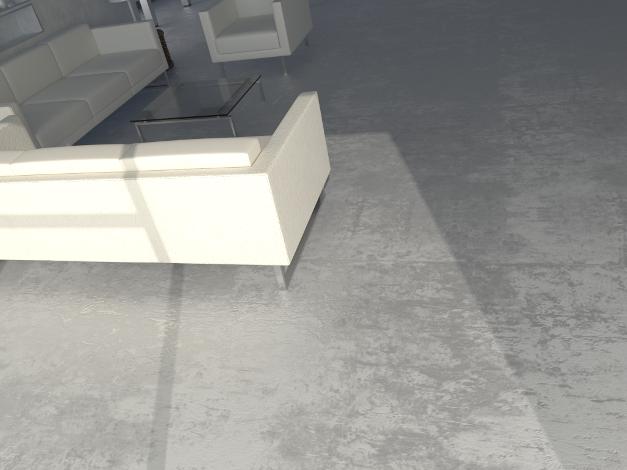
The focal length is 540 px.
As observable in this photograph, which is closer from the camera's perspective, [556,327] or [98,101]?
[556,327]

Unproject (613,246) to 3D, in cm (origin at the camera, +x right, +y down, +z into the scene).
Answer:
(123, 5, 223)

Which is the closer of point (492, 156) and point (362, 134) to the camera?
point (492, 156)

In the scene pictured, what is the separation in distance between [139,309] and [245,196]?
30.9 inches

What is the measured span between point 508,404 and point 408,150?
5.99 ft

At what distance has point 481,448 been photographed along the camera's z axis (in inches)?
63.6

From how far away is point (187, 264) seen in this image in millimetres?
2653

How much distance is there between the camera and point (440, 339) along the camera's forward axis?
78.1 inches

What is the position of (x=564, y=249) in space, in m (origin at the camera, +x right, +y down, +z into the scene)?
(1.05, 0.06, 2.26)

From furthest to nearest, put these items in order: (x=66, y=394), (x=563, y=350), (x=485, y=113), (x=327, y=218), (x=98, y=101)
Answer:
(x=98, y=101)
(x=485, y=113)
(x=327, y=218)
(x=66, y=394)
(x=563, y=350)

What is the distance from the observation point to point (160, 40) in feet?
17.6

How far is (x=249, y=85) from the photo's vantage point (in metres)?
4.08

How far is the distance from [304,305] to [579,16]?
155 inches

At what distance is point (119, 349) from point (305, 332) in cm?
79

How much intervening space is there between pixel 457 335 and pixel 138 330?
1.32 meters

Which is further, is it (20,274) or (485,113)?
(485,113)

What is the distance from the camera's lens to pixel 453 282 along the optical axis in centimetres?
222

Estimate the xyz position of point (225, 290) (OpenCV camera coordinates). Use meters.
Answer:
(-0.40, 0.25, 2.44)

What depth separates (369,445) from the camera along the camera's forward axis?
1686 mm

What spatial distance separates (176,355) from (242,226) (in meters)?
0.57

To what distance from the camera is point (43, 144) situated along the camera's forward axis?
11.7 ft

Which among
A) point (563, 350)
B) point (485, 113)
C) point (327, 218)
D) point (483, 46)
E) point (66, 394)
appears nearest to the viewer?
point (563, 350)

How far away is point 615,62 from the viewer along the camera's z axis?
372 centimetres
